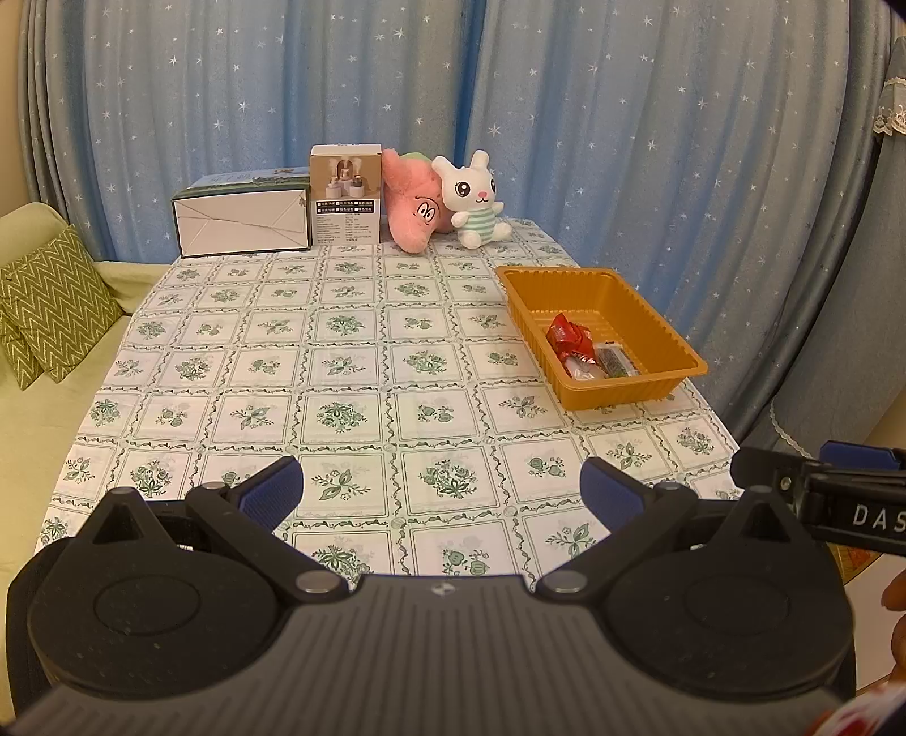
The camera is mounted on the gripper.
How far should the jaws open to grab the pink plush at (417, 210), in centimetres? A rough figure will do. ~11 centimetres
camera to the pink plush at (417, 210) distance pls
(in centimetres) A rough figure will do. ~77 centimetres
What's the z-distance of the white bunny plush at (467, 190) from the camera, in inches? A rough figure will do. ~29 inches
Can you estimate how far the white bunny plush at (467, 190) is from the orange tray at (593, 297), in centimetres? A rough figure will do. ~30 centimetres
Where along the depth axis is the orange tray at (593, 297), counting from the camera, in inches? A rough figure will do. ~26 inches
